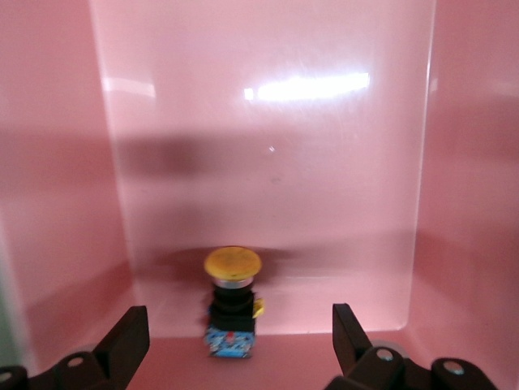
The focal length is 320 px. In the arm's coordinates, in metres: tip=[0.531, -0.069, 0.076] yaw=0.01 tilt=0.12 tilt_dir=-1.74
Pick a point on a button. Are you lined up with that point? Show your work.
Button: at (233, 301)
Going straight down, the gripper lands at: (246, 265)
Gap right in the image ≈ -0.010 m
Gap up in the image ≈ -0.025 m
Image right, in the arm's axes = (cos(yaw), sin(yaw)) = (cos(0.01), sin(0.01)) = (1.000, 0.010)
Image up, in the arm's axes = (-sin(yaw), cos(yaw)) = (-0.010, 1.000)
Move = gap right × image right + gap up × image up = -0.010 × (1.000, 0.010) + (-0.025) × (-0.010, 1.000) = (-0.010, -0.025) m
Goal = tip + move = (0.531, -0.069) + (-0.010, -0.025) = (0.521, -0.094) m
Distance to move = √((-0.010)² + (-0.025)²) = 0.027 m
Lined up (within 0.02 m)? 0.027 ≥ 0.02, so no
